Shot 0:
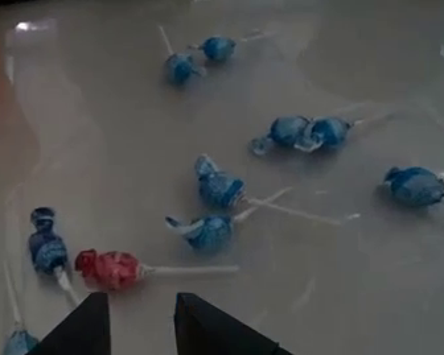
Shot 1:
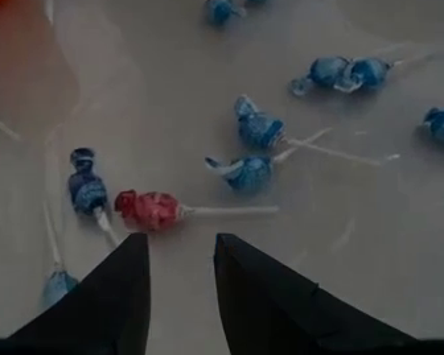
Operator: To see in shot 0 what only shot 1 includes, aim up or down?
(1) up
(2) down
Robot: (2)
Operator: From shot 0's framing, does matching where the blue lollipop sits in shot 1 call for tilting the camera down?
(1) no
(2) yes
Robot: (2)
